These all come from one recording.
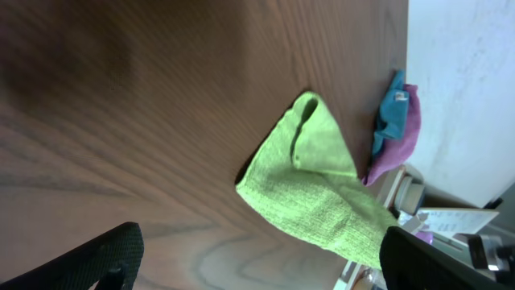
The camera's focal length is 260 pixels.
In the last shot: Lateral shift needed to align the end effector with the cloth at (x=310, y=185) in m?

right by 0.063 m

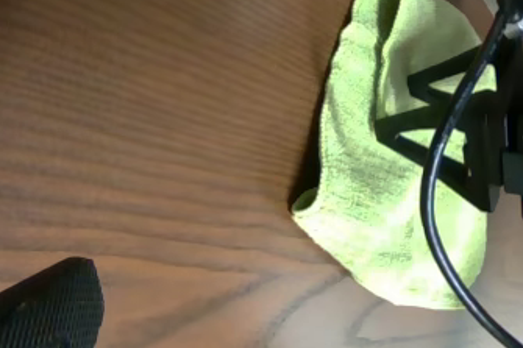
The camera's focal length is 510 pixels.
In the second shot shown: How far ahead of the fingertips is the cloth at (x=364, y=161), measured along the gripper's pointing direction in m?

0.191 m

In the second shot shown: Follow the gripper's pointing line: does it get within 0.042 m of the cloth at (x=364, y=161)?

no

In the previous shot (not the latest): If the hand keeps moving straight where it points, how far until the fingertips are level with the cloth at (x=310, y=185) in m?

0.201 m

